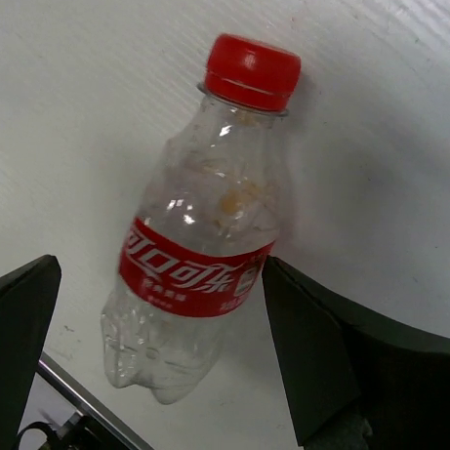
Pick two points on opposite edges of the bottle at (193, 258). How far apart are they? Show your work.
True size ≈ 14.0 cm
Edge pixels: (137, 384), (286, 51)
Apparent size = √((286 - 137)² + (384 - 51)²) = 365 px
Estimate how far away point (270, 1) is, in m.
0.143
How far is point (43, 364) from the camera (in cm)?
29.9
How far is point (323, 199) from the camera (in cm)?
16.5
